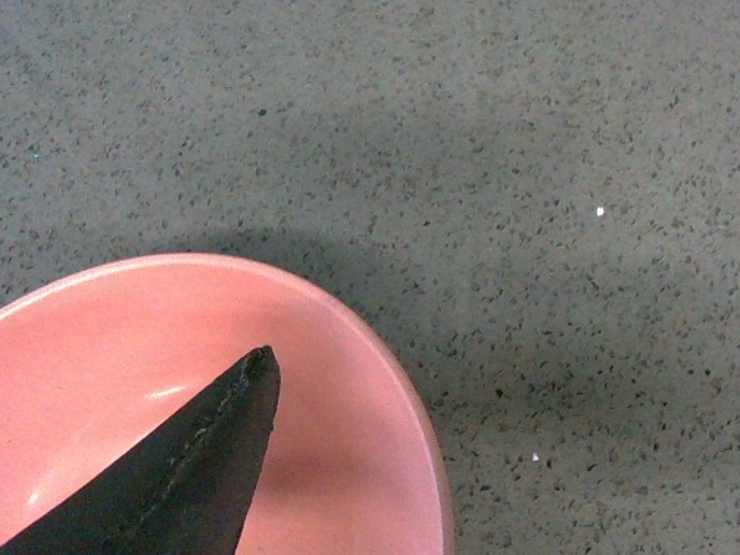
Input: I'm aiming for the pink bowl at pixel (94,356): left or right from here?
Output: left
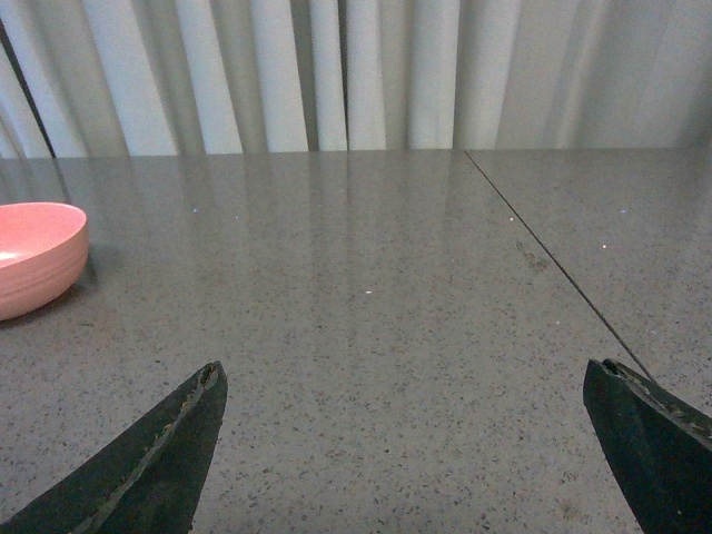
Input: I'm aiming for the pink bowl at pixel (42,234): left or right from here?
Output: left
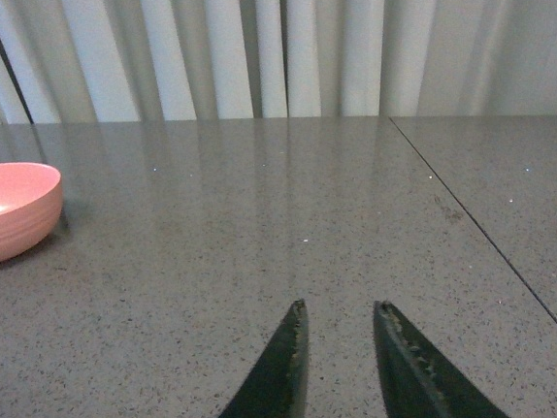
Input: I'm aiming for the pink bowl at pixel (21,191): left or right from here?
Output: left
